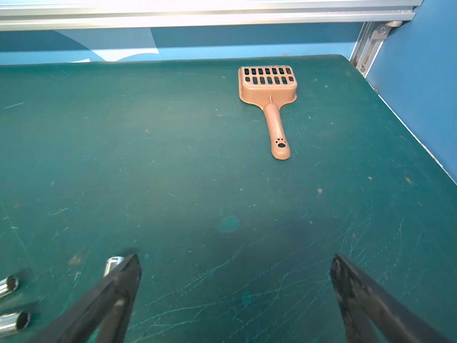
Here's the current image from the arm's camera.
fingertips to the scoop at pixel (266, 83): 26 cm
